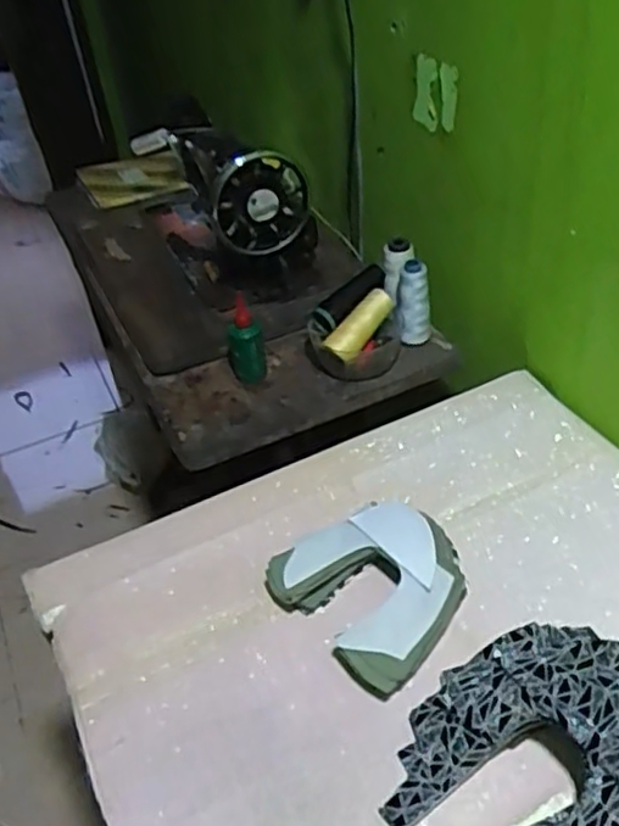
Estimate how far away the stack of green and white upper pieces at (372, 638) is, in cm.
70.1
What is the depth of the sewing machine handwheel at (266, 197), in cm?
101.0
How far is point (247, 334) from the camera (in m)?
0.947
